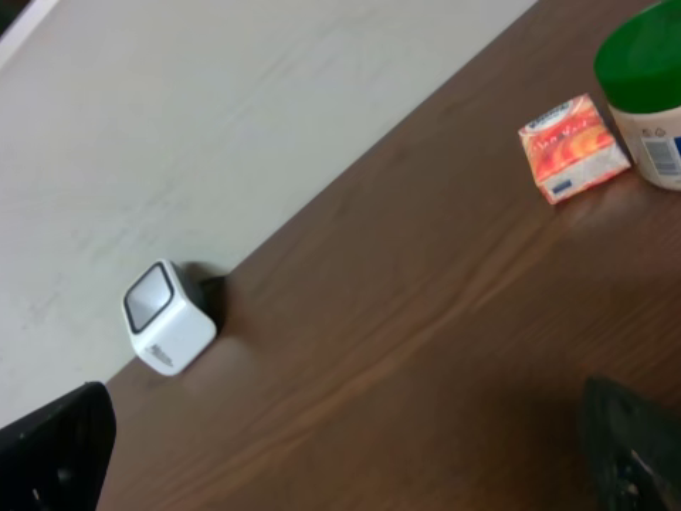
[INFO] the orange snack packet at pixel (572, 148) relative offset (hand frame): Right by 0.149 m; up by 0.010 m; forward by 0.227 m
[INFO] the barcode at pixel (663, 158) relative offset (hand frame): Right by 0.171 m; up by 0.017 m; forward by 0.171 m
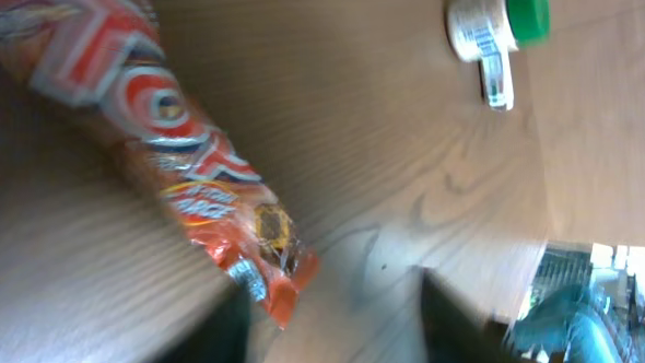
[INFO] the packet at pixel (73, 39) relative offset (hand frame): Left by 0.079 m; up by 0.063 m; forward by 0.042 m
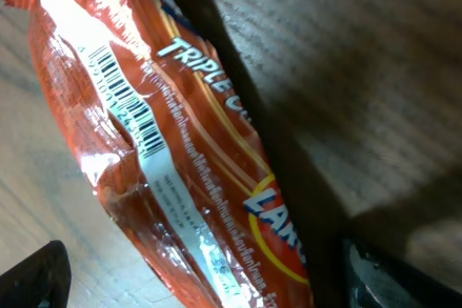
[INFO] the packet at pixel (152, 116) relative offset (hand frame): Left by 0.011 m; up by 0.042 m; forward by 0.006 m
